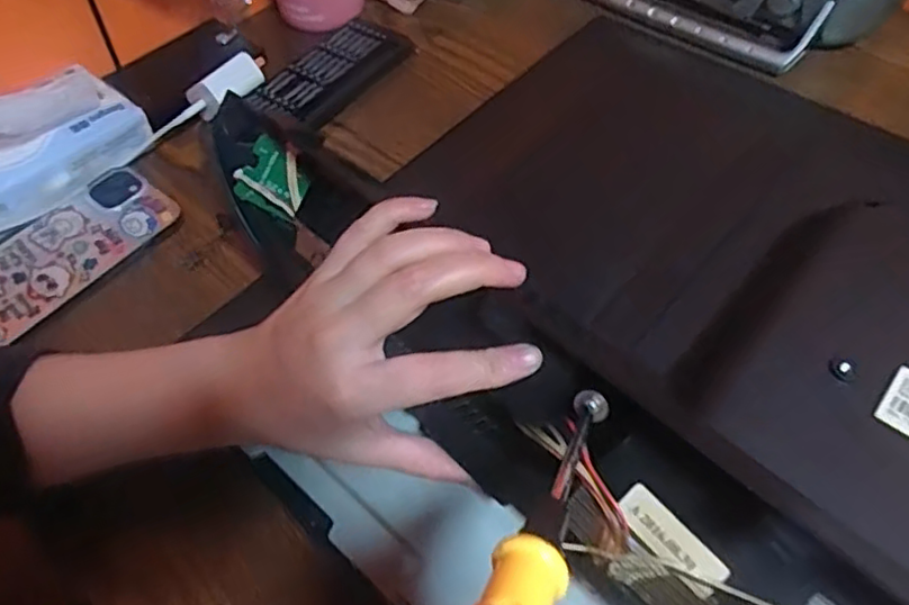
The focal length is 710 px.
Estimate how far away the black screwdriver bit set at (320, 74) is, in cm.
53.4
